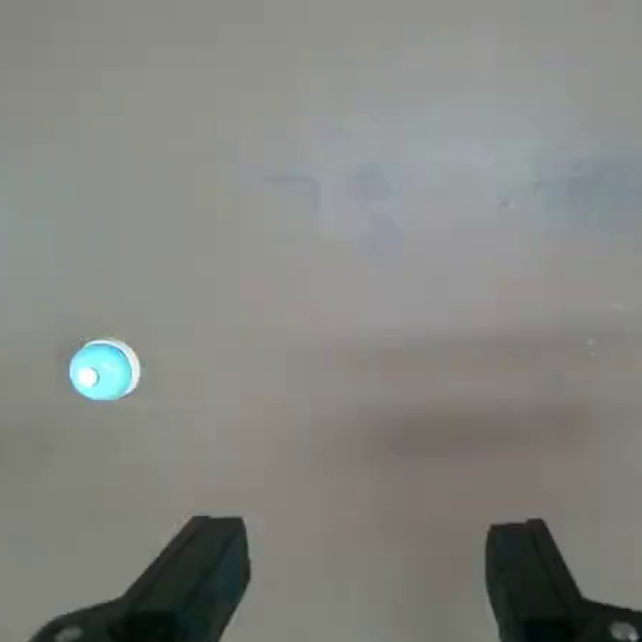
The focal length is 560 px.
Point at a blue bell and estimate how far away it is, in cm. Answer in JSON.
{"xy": [105, 370], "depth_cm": 55.3}
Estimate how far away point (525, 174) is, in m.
0.52
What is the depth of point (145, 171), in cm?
54.0
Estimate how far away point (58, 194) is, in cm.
55.0
